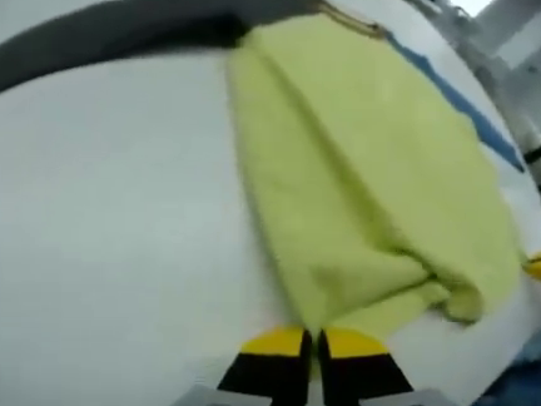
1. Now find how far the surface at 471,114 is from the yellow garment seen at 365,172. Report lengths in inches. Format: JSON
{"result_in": 15.3}
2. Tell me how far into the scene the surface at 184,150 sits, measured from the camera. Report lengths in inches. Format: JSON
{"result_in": 5.5}
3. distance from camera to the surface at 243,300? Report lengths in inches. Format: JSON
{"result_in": 4.6}
